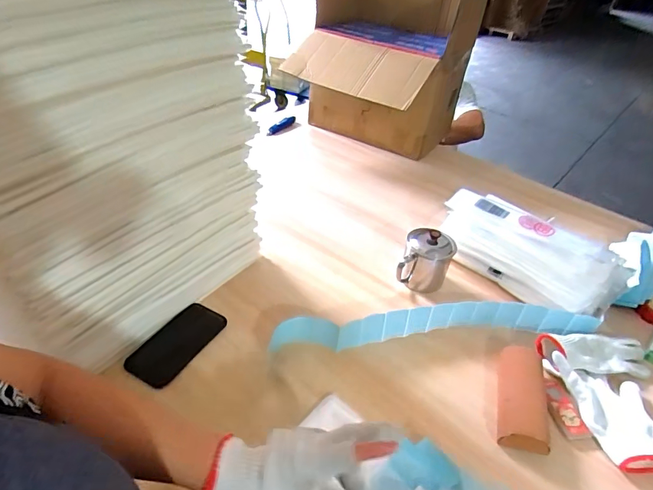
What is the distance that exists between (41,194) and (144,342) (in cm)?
29.4

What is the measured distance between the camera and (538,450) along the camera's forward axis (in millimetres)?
539

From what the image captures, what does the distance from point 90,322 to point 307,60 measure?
2.837ft

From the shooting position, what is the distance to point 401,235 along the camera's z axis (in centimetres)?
91.2

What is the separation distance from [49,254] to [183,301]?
0.250m

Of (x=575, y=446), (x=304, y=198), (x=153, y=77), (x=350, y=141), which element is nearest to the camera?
(x=153, y=77)

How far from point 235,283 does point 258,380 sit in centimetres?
20.5

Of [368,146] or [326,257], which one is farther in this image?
[368,146]

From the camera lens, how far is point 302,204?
989mm

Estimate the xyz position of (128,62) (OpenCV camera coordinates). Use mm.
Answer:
(-198, -182, 416)

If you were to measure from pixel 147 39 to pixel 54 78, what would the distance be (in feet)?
0.341

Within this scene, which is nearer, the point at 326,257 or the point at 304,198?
the point at 326,257

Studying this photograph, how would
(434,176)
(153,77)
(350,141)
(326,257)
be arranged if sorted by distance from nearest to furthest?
(153,77) < (326,257) < (434,176) < (350,141)

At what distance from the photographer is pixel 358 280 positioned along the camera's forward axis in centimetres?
80.6

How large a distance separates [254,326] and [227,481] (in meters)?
0.328

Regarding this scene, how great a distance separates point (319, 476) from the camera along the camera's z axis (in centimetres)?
35.7

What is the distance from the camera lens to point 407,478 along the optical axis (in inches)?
19.40

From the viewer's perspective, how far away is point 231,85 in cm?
57.1

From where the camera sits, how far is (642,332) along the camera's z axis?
763 mm

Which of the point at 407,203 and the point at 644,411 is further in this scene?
the point at 407,203

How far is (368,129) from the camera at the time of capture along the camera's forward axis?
4.116ft

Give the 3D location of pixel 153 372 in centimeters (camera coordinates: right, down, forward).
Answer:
(-24.6, 18.2, 59.4)

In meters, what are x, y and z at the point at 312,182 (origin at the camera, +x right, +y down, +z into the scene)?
(-0.037, -0.160, 1.060)
